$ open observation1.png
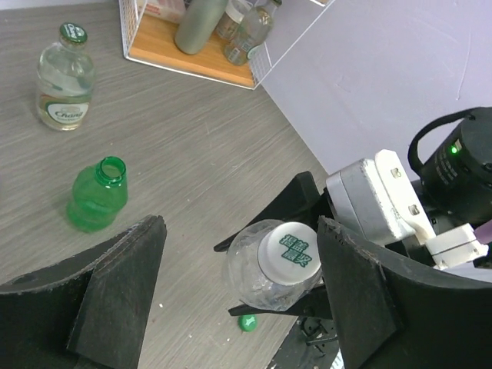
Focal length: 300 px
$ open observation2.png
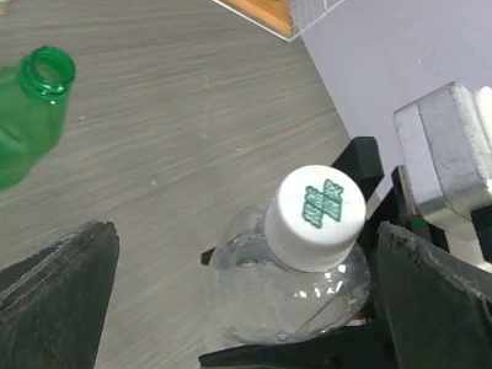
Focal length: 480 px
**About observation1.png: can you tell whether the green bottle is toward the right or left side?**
Left

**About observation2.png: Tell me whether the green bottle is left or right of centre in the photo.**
Left

